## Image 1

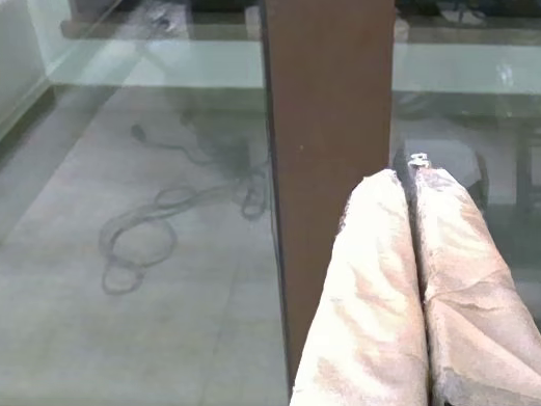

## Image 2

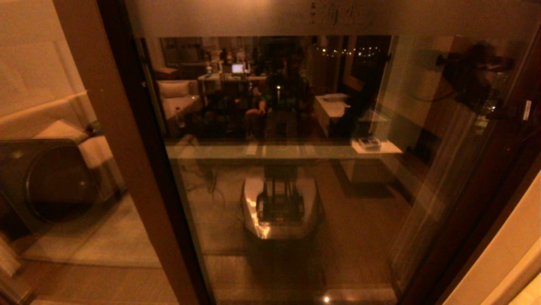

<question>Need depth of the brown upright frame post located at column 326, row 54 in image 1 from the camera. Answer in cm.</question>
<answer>39.9</answer>
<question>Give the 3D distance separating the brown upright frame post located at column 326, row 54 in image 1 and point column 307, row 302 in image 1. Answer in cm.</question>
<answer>21.0</answer>
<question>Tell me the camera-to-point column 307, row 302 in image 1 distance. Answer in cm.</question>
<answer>52.7</answer>
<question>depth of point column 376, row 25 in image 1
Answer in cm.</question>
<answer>38.7</answer>
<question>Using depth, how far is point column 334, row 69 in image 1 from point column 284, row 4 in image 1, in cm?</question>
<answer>4.8</answer>
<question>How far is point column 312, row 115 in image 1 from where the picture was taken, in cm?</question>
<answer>42.4</answer>
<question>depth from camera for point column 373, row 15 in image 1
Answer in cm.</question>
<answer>38.3</answer>
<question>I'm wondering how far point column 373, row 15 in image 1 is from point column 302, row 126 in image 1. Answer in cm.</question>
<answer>8.4</answer>
